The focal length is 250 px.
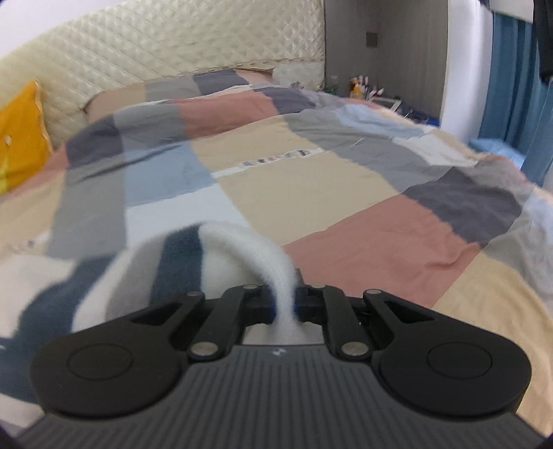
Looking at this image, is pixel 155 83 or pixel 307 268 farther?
pixel 155 83

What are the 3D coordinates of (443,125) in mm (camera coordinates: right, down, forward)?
(836, -449, 1072)

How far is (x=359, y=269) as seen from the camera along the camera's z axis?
269 millimetres

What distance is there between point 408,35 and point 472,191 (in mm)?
1128

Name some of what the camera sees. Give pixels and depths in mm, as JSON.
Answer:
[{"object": "cream quilted headboard", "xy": [166, 45], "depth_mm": 738}, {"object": "patchwork quilt", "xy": [310, 180], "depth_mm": 432}]

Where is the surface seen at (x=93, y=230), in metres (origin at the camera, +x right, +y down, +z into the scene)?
(-0.303, 0.029, 0.330)

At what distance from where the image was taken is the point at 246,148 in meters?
0.553

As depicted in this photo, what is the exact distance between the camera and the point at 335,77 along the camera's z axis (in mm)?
1162

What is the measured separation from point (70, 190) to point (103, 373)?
0.600 metres

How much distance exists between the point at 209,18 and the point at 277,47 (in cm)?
32.5

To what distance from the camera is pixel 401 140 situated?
544 mm

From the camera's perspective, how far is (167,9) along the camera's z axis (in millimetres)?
666

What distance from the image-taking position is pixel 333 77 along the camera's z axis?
116.1cm

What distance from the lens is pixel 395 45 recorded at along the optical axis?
1071mm

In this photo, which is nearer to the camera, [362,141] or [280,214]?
[280,214]

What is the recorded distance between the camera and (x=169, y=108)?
0.583 metres

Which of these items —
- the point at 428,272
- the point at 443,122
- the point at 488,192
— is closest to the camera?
the point at 428,272

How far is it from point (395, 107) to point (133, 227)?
3.907ft
